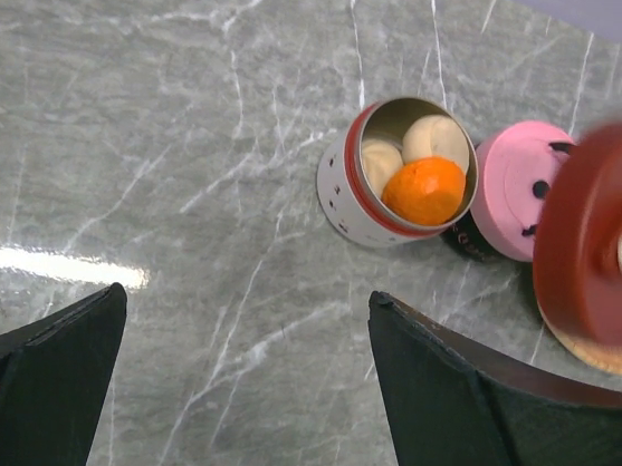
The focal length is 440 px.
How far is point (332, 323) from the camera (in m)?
0.380
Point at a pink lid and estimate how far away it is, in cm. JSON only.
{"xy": [518, 163], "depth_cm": 37.2}
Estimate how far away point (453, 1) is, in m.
0.487
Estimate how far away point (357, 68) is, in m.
0.434
